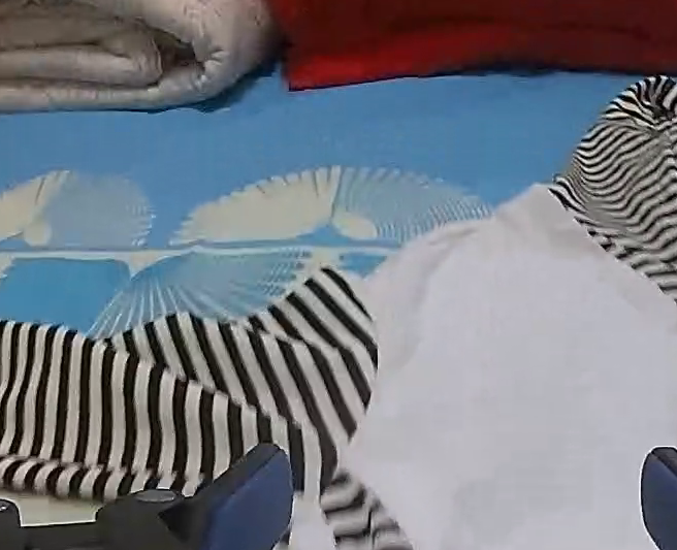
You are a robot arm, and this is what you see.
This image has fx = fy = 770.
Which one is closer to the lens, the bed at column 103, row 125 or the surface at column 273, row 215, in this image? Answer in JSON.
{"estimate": "surface at column 273, row 215"}
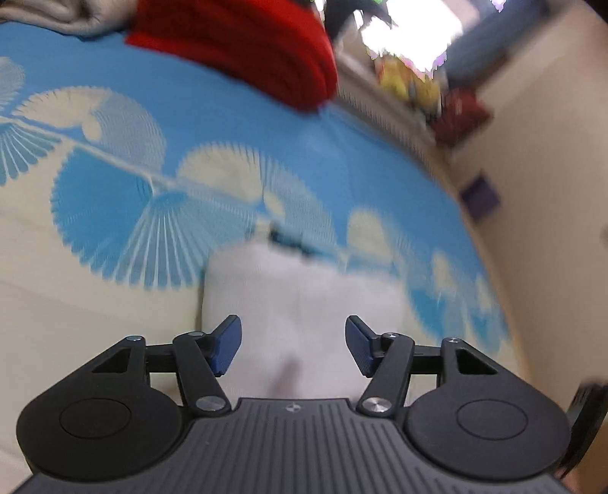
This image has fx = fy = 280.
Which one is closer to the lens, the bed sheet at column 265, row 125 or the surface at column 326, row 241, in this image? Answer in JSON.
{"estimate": "surface at column 326, row 241"}
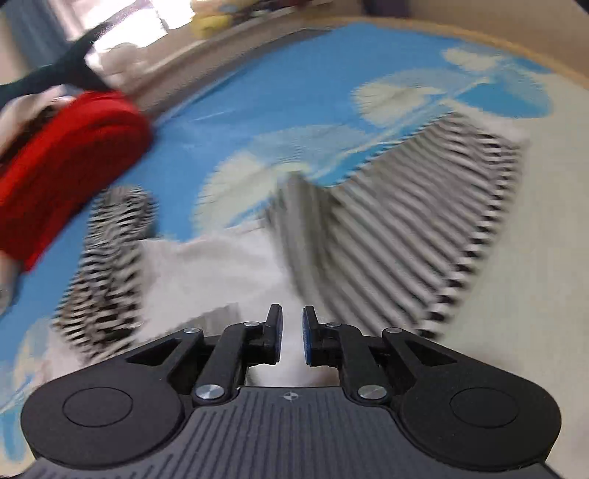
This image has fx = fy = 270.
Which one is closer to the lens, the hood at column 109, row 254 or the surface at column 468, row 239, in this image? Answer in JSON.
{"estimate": "surface at column 468, row 239"}
